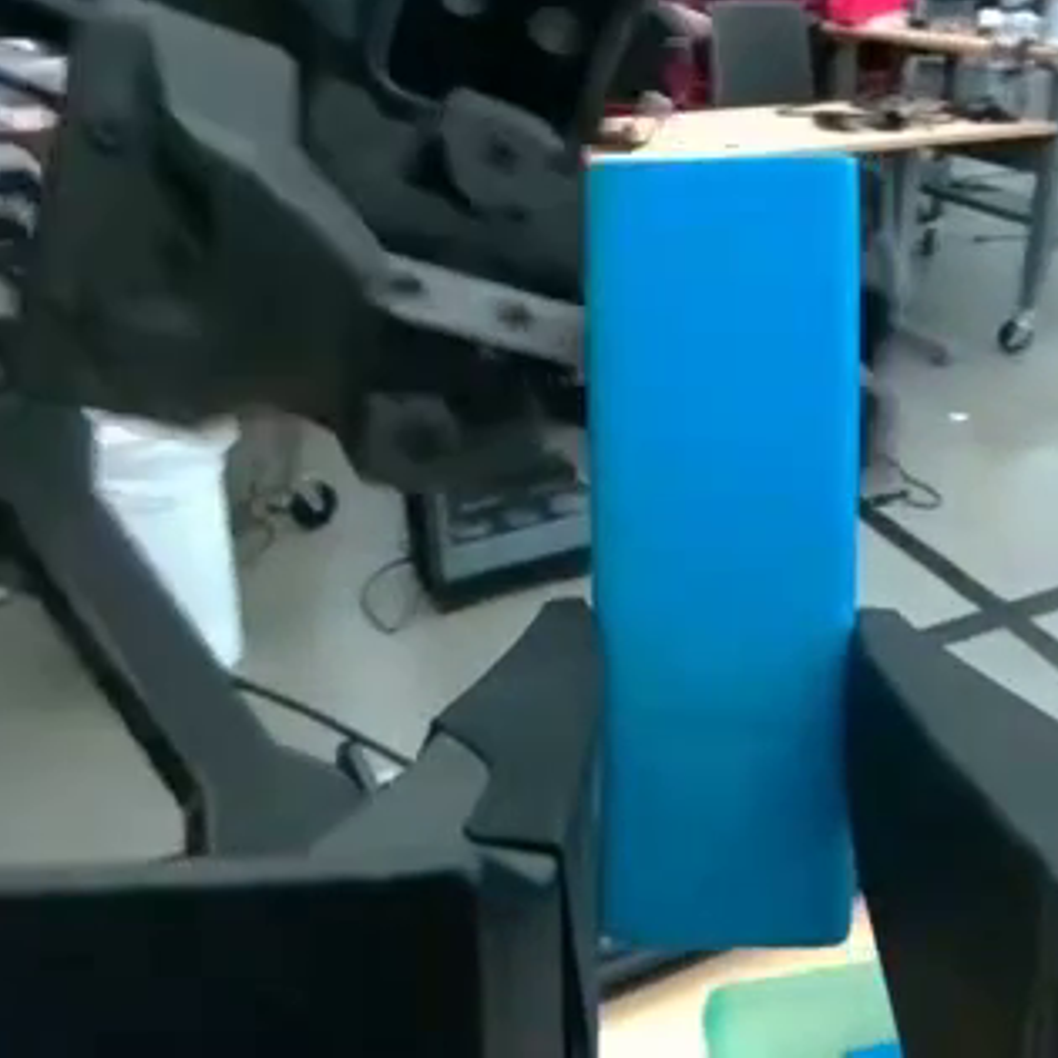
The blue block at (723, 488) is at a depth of 9 cm.
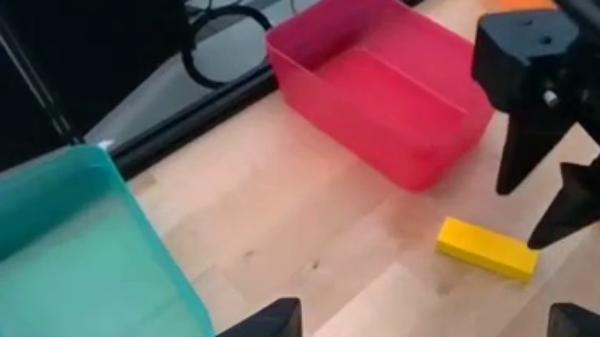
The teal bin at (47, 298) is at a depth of 37 cm.
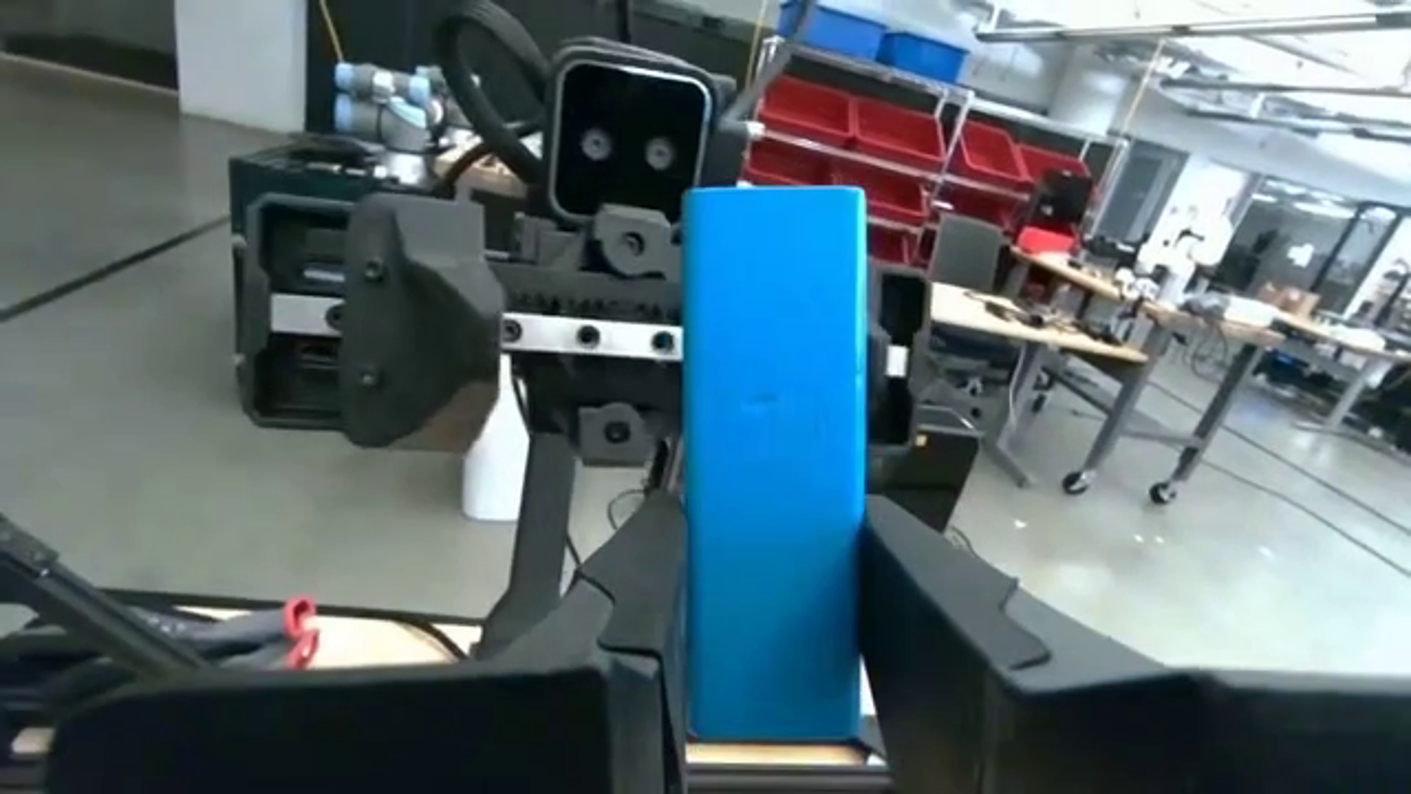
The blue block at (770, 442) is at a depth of 10 cm.
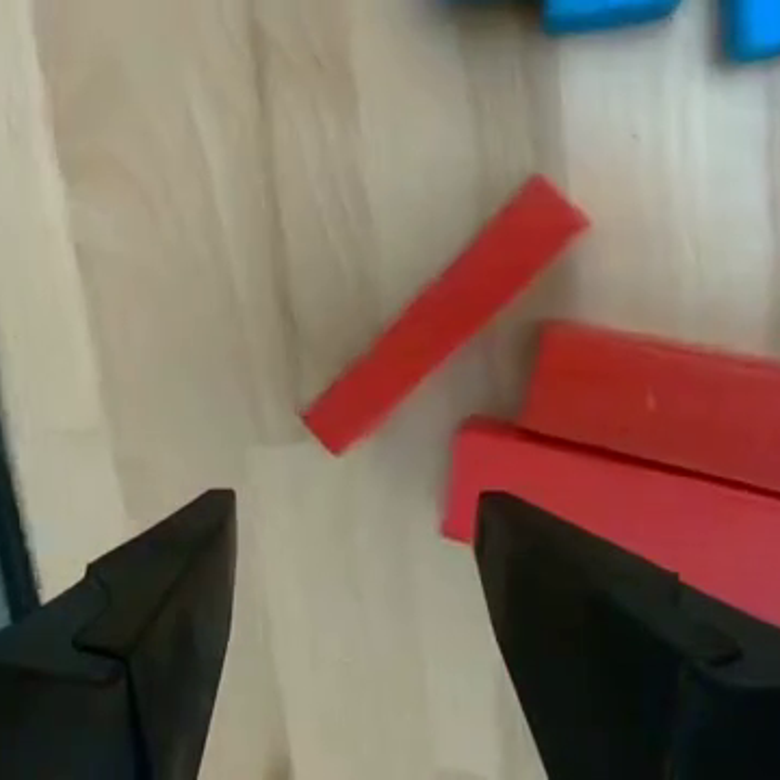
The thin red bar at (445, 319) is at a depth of 15 cm.
